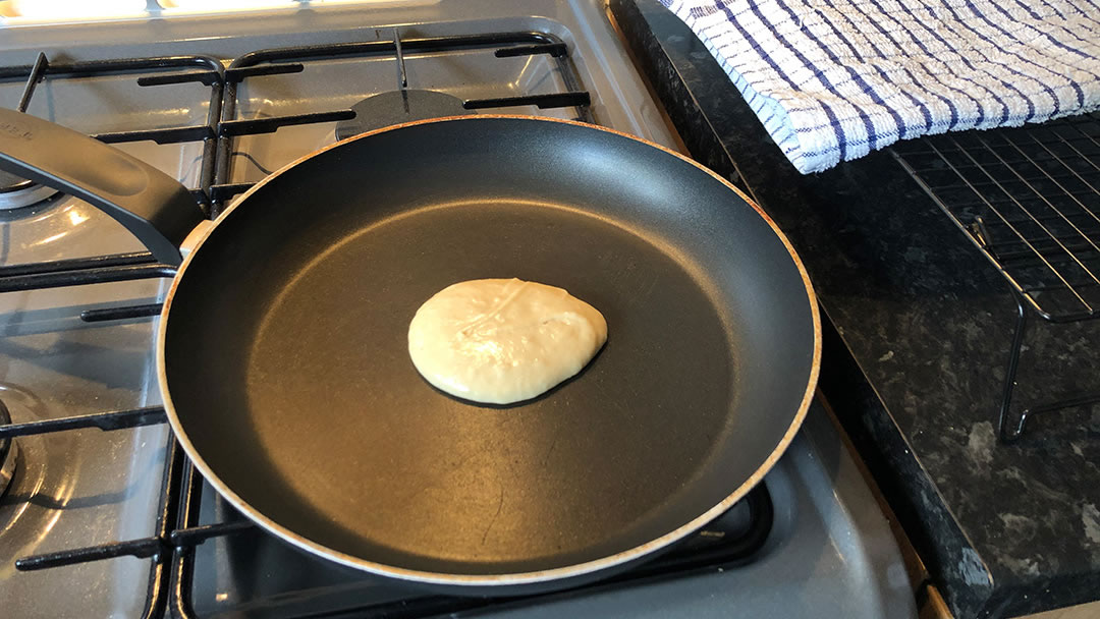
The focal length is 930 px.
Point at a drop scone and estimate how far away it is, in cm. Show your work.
Pixel: (504, 339)
Opposite edges: (409, 345), (605, 332)
Apparent span = √((605 − 409)² + (345 − 332)²) = 196 px
Actual span ≈ 9.8 cm
Distance = focal length × actual span / apparent span = 930 × 9.8 / 196 = 46.5 cm
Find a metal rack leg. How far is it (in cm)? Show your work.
Pixel: (1011, 379)
Opposite edges: (1007, 442), (1020, 296)
Apparent span = √((1020 − 1007)² + (442 − 296)²) = 147 px
Actual span ≈ 6.3 cm
Distance = focal length × actual span / apparent span = 930 × 6.3 / 147 = 39.9 cm
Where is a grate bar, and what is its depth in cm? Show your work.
Pixel: (91, 554)
Opposite edges: (15, 565), (161, 546)
Apparent span = √((161 − 15)² + (565 − 546)²) = 147 px
Actual span ≈ 5.8 cm
Distance = focal length × actual span / apparent span = 930 × 5.8 / 147 = 36.7 cm
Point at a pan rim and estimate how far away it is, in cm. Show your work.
Pixel: (502, 576)
Opposite edges: (166, 400), (810, 400)
Apparent span = 810 − 166 = 644 px
Actual span ≈ 24.1 cm
Distance = focal length × actual span / apparent span = 930 × 24.1 / 644 = 34.8 cm
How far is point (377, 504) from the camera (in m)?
0.407
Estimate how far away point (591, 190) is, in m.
0.556
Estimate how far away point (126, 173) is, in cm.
44.7
